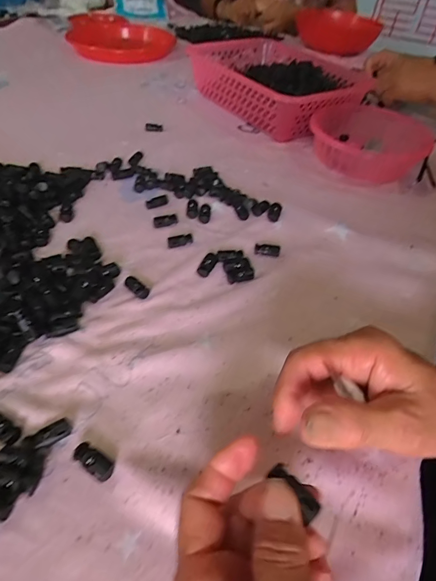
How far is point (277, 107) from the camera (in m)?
0.64
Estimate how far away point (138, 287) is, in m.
0.34
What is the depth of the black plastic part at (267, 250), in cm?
40.8
